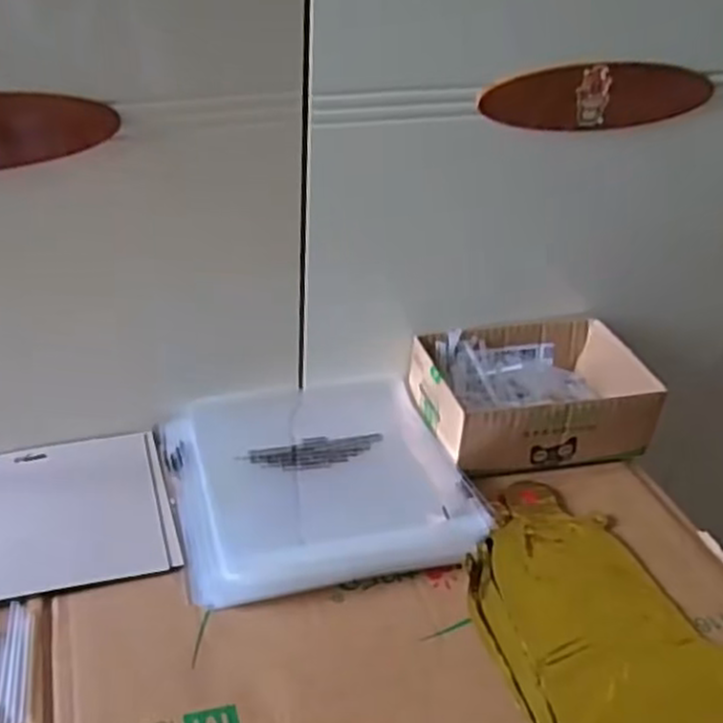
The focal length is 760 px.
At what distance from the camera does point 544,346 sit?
752 millimetres

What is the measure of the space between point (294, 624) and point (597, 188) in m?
0.468

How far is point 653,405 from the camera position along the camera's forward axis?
658mm

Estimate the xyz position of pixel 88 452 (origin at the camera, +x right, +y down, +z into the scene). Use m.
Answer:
(-0.238, 0.079, 0.644)

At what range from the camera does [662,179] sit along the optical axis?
0.721 metres

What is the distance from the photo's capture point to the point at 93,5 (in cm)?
113.9

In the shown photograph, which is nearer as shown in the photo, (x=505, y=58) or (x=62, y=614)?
(x=62, y=614)

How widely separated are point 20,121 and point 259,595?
14.00 inches

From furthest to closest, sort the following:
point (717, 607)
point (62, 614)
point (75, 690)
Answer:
point (717, 607)
point (62, 614)
point (75, 690)

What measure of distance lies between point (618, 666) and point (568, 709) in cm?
5.1

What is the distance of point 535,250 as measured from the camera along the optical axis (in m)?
0.731

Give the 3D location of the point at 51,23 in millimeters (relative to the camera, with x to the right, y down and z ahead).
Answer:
(-452, -489, 1122)

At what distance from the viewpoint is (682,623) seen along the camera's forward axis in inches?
21.05

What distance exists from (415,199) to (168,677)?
462mm

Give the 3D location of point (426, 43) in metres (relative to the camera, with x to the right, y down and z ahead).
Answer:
(0.059, -0.298, 0.756)

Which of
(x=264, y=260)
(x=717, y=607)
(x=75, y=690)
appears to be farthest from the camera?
(x=264, y=260)

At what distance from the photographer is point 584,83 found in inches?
24.31

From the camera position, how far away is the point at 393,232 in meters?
0.723

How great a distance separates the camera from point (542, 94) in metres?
0.611

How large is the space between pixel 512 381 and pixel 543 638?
25.1 cm

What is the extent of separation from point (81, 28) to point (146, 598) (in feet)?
3.093

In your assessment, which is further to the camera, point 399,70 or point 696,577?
point 399,70
